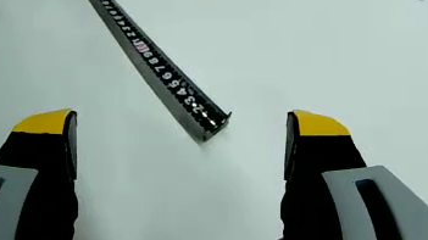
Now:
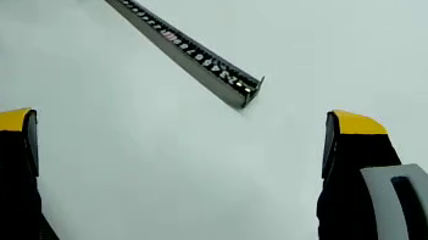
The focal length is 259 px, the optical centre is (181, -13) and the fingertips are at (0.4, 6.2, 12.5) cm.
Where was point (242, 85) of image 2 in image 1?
[208, 116]
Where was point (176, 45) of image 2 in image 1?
[145, 59]
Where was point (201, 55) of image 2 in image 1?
[170, 74]
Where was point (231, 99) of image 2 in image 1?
[193, 128]
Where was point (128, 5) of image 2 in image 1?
[107, 6]
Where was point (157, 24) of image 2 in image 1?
[132, 31]
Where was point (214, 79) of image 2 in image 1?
[177, 105]
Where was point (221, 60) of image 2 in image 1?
[190, 83]
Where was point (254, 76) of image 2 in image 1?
[222, 108]
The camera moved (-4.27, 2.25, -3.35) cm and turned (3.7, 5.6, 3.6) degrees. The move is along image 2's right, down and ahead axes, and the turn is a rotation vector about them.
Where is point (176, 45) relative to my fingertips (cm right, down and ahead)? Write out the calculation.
Match in image 1: (145, 59)
Lens distortion: small
Without the rotation = (145, 59) rotated by (-3.7, -5.6, -3.6) degrees = (123, 82)
Parallax in x = 123 − 176 = -53 px
Pixels from centre = 123 − 181 = -58 px
Depth = (focal length × move right − pixels from centre × move ahead) ÷ parallax = (259 × (-4.27) − (-58) × (-3.35)) ÷ (-53) = (-1105.93 − 194.3) ÷ (-53) = -1300.23 ÷ (-53) = 24.5 cm
Right of the camera = (x − centre x) × depth ÷ focal length = (176 − 181) × 24.5 ÷ 259 = -0.5 cm
Down from the camera = (y − centre y) × depth ÷ focal length = (45 − (-13)) × 24.5 ÷ 259 = 5.5 cm
Offset = (right, down, depth) − fingertips = (-0.5, 5.5, 24.5) − (0.4, 6.2, 12.5) = (-0.9, -0.7, 12.0) cm
Between the fingers? no
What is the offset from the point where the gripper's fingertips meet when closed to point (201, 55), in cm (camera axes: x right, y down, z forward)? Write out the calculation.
Match in image 1: (170, 74)
Lens distortion: small
Without the rotation = (170, 74) rotated by (-3.7, -5.6, -3.6) degrees = (150, 95)
Parallax in x = 150 − 201 = -51 px
Pixels from centre = 150 − 181 = -31 px
Depth = (focal length × move right − pixels from centre × move ahead) ÷ parallax = (259 × (-4.27) − (-31) × (-3.35)) ÷ (-51) = (-1105.93 − 103.85) ÷ (-51) = -1209.78 ÷ (-51) = 23.7 cm
Right of the camera ≈ 1.9 cm
Down from the camera ≈ 6.4 cm
Offset = (right, down, depth) − fingertips = (1.9, 6.4, 23.7) − (0.4, 6.2, 12.5) = (1.5, 0.2, 11.2) cm
Between the fingers? no
